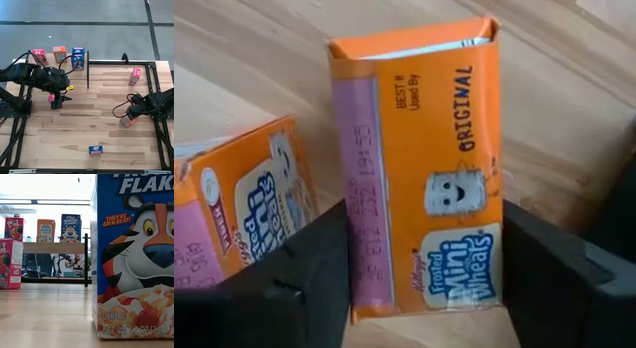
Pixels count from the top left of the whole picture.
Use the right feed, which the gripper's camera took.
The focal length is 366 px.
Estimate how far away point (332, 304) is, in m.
0.077
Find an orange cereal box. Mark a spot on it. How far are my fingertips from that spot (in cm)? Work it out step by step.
Where the fingertips would meet: pixel (428, 210), depth: about 10.9 cm
Orange cereal box: pixel (424, 171), depth: about 8.2 cm
Ahead = object depth - fingertip depth = 8.2 - 10.9 = -2.7 cm
Right of the fingertips: about -0.3 cm
Down from the fingertips: about -1.3 cm
Total distance = sqrt(ahead^2 + right^2 + down^2) = sqrt((-2.7)^2 + (-0.3)^2 + (-1.3)^2) = 3.0 cm
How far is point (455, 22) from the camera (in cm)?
8.4
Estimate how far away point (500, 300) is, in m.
0.091
